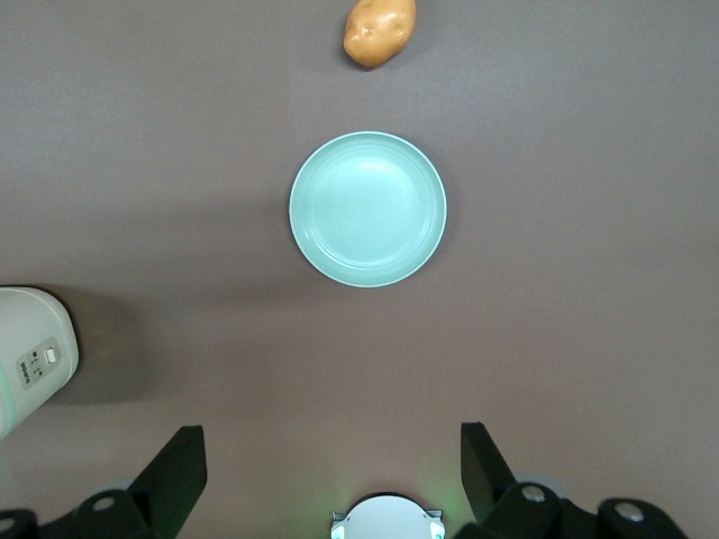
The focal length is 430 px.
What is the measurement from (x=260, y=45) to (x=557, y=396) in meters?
0.641

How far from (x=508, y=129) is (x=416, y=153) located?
123 mm

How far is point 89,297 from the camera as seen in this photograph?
61.1 cm

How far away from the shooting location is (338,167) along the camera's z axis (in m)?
0.550

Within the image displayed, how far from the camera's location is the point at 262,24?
51.4 cm

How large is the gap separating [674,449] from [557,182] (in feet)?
1.581

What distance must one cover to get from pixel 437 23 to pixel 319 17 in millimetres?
141

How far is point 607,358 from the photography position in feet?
2.089

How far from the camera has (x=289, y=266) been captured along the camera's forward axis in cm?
59.8

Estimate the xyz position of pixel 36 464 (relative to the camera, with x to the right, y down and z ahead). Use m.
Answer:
(-0.529, 0.314, 0.692)

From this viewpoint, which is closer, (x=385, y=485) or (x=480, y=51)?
(x=480, y=51)

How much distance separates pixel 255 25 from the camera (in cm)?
51.4

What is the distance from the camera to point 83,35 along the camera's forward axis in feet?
1.697

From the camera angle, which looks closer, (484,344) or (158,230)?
(158,230)

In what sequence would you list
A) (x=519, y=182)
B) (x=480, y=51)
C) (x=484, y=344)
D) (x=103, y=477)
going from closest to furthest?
(x=480, y=51), (x=519, y=182), (x=484, y=344), (x=103, y=477)

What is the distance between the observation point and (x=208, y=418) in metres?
0.667

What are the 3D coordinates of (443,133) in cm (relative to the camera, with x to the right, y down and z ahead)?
(10.0, -17.4, 54.8)
